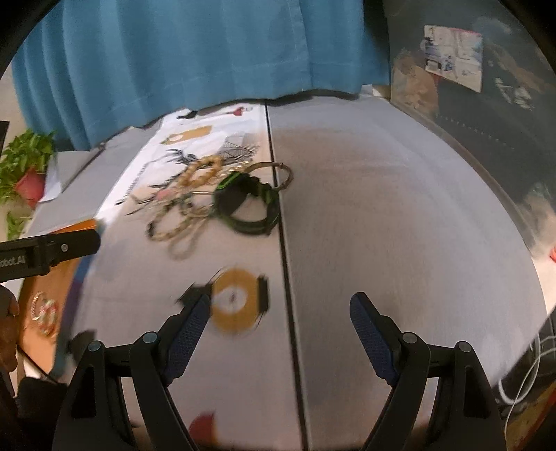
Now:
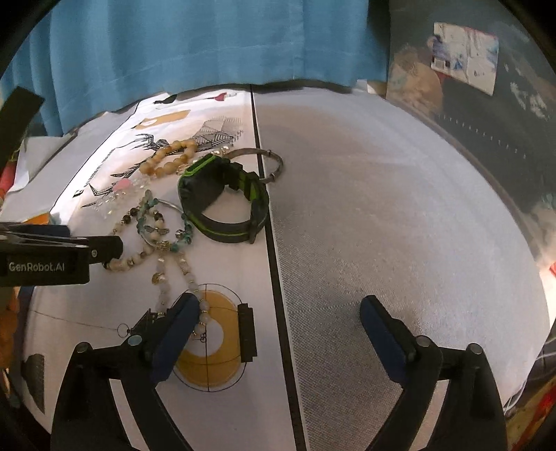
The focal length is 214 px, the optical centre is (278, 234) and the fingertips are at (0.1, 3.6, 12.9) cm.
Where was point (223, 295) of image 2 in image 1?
[246, 271]
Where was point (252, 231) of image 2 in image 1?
[268, 226]
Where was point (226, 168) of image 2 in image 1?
[247, 181]
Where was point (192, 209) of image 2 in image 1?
[223, 213]
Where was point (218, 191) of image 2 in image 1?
[242, 198]
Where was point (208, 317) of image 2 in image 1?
[235, 286]
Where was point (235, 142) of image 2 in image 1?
[254, 156]
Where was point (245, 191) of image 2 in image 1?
[262, 197]
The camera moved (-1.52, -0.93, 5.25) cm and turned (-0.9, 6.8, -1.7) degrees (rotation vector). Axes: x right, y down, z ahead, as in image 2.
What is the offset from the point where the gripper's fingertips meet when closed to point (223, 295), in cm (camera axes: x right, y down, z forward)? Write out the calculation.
Match in image 1: (246, 271)
Lens distortion: too large to triangulate
Depth by eye ≈ 12.0 cm
Right of the camera ≈ -3.3 cm
Down from the camera ≈ 3.6 cm
Offset = (right, down, depth) − fingertips = (-3.3, 3.6, 12.0) − (0.1, 3.6, 12.9) = (-3.4, 0.0, -0.9) cm
Between the fingers? maybe
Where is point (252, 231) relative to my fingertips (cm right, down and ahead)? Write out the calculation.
Match in image 1: (268, 226)
Lens distortion: small
With the camera's turn undone = (268, 226) rotated by (0.9, -6.8, 1.7) degrees = (243, 222)
Parallax in x = 243 − 252 = -9 px, too small to triangulate
Depth by eye ≈ 13.7 cm
Right of the camera = (x − centre x) × depth / focal length = (252 − 278) × 13.7 / 214 = -1.7 cm
Down from the camera = (y − centre y) × depth / focal length = (231 − 234) × 13.7 / 214 = -0.2 cm
Offset = (right, down, depth) − fingertips = (-1.7, -0.2, 13.7) − (0.1, 3.6, 12.9) = (-1.8, -3.8, 0.8) cm
Between the fingers? no
